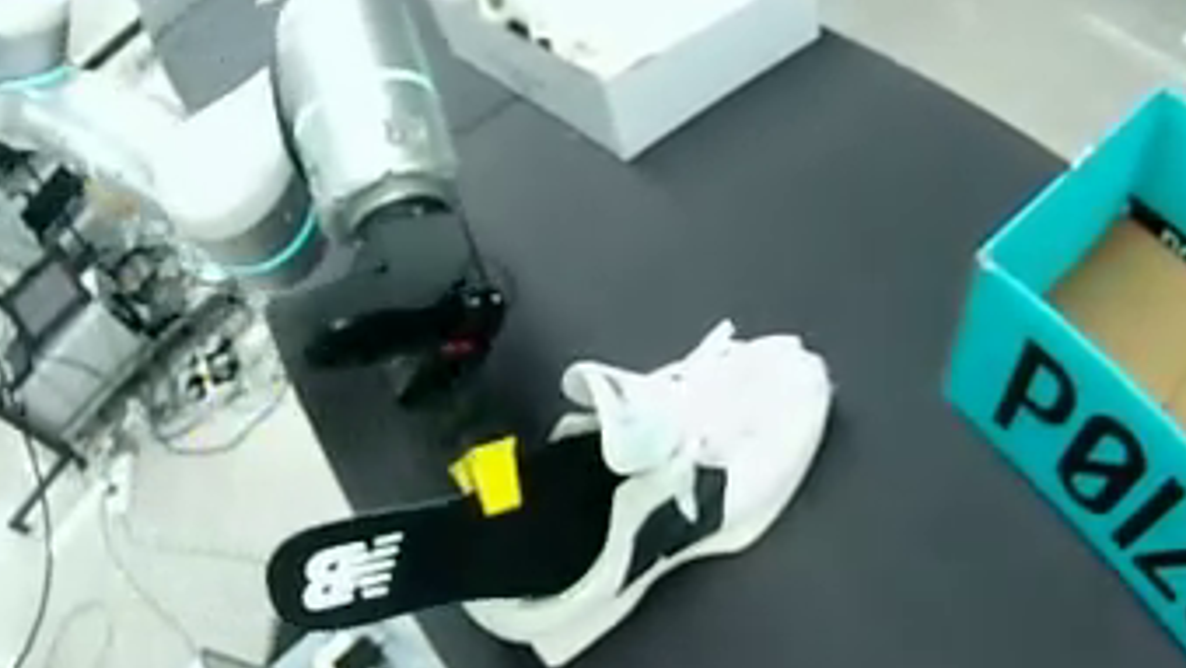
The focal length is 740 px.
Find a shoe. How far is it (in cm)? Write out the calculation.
Location: (711, 438)
Edges: (594, 642), (727, 327)
Apparent size = √((727 - 594)² + (642 - 327)²) = 342 px
Actual size ≈ 22.8 cm
Distance = focal length × actual size / apparent size = 740 × 22.8 / 342 = 49.3 cm
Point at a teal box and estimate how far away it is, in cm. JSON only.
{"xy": [1047, 386], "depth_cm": 39.7}
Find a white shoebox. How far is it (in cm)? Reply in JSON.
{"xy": [627, 19], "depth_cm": 66.4}
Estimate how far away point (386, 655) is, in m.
1.21
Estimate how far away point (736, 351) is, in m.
0.49
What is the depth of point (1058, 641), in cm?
42.6
